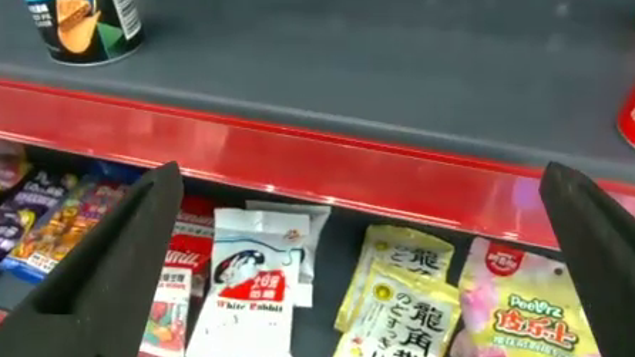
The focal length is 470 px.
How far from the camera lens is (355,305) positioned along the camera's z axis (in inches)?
24.64

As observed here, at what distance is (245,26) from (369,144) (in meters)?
0.16

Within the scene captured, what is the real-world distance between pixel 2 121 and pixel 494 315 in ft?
1.54

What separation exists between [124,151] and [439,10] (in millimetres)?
255

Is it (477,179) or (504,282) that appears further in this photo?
(504,282)

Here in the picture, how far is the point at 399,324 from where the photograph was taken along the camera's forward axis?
1.947 feet

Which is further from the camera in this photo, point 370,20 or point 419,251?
point 419,251

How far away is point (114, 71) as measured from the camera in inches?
11.60

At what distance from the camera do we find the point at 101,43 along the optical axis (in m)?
0.29

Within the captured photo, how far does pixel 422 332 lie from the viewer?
0.59m

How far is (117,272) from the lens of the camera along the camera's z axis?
0.296 feet

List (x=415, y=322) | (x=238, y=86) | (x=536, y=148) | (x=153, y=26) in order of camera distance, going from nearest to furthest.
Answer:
(x=536, y=148) < (x=238, y=86) < (x=153, y=26) < (x=415, y=322)

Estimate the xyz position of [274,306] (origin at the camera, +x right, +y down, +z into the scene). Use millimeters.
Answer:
(-56, 169, 604)

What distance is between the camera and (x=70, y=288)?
0.273 feet

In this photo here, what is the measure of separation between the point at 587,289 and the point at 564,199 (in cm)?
2.4

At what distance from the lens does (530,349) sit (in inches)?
19.28

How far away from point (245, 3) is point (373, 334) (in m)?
0.41

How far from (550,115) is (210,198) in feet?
2.05

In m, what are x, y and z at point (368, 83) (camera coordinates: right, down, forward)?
(0.030, -0.057, 0.280)

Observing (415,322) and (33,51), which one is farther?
(415,322)

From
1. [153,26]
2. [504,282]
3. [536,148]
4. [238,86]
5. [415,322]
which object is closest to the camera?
[536,148]

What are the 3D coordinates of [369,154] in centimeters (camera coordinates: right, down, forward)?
(2.7, -1.2, 24.2)

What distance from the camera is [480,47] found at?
0.32 metres
